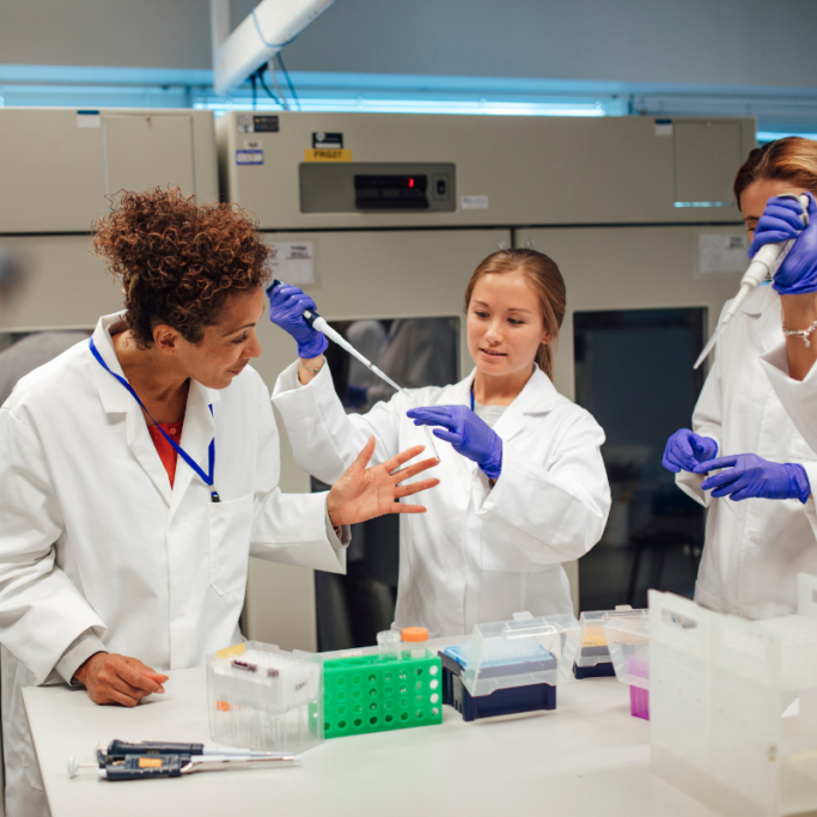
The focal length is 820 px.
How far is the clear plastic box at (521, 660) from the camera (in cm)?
121.9
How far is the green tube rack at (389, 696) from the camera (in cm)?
118.0
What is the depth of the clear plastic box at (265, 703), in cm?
111.0
